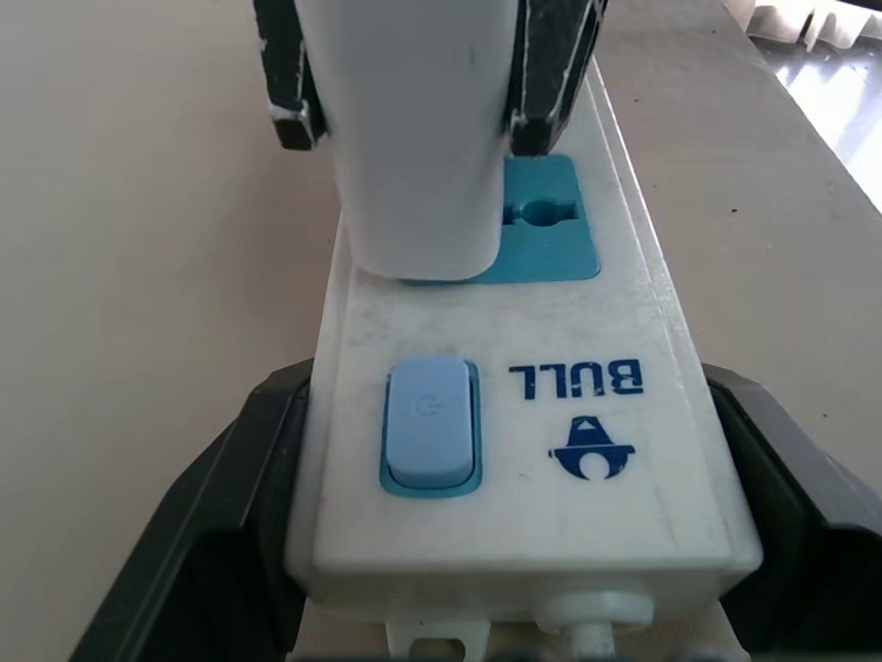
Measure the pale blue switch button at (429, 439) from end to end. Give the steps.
Physical size: about 1.9 cm
Edge pixels: (429, 356), (429, 488)
Apparent size = 488 - 356 = 132 px
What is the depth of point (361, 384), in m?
0.080
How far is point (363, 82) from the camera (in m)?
0.063
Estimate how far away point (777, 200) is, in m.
0.155
